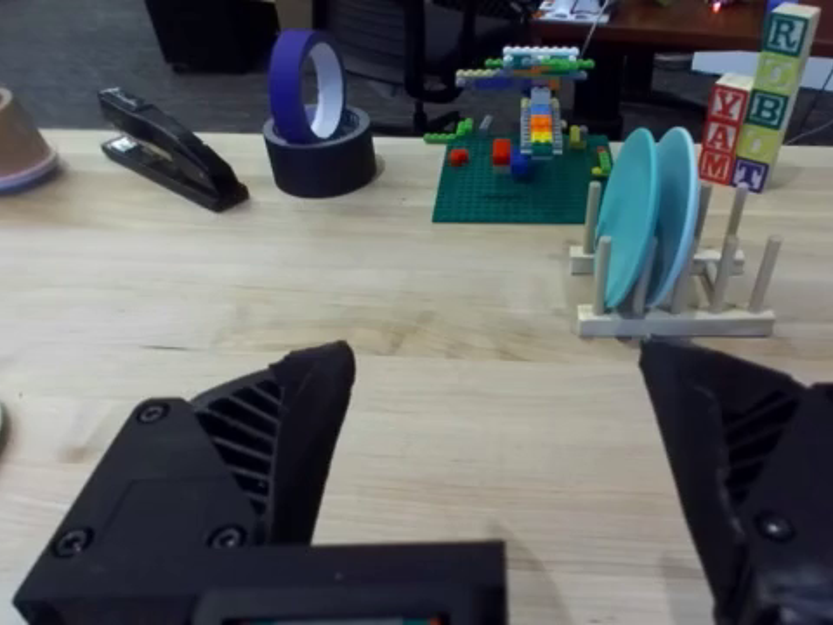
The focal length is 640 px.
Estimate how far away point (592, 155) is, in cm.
60.6
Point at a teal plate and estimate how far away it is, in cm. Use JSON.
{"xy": [630, 200], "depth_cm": 39.4}
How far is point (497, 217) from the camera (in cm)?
52.7
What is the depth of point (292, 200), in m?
0.555
